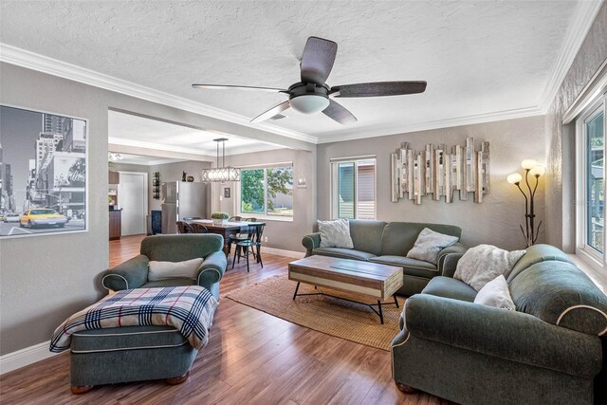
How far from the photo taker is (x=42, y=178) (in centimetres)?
234

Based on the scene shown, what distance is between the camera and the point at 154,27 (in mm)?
1911

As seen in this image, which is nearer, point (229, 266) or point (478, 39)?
point (478, 39)

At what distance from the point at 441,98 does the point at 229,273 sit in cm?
400

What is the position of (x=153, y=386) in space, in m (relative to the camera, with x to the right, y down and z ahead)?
(-1.04, 1.27, 1.97)

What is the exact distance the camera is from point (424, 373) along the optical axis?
1787 mm

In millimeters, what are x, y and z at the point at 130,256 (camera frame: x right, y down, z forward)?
(-3716, 1161, 6113)

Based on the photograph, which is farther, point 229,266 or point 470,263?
point 229,266

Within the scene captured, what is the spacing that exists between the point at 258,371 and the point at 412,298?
127 cm

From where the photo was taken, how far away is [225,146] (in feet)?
22.0

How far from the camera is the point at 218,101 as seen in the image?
11.0ft

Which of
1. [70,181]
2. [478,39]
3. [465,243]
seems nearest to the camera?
[478,39]

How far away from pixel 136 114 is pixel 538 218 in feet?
16.5

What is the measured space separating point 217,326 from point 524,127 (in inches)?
177

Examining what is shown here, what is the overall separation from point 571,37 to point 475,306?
199 centimetres

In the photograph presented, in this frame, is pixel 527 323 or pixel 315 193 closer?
pixel 527 323

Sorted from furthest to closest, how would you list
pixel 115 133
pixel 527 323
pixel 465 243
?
pixel 115 133
pixel 465 243
pixel 527 323

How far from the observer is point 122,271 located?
2.62 m

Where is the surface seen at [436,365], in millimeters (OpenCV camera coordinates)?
(814, 997, 1740)

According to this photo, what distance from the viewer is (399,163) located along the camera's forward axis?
4.73 m

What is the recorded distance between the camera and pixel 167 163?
29.7 feet

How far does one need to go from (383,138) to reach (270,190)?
2888 millimetres

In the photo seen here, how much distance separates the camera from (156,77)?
2.68 m
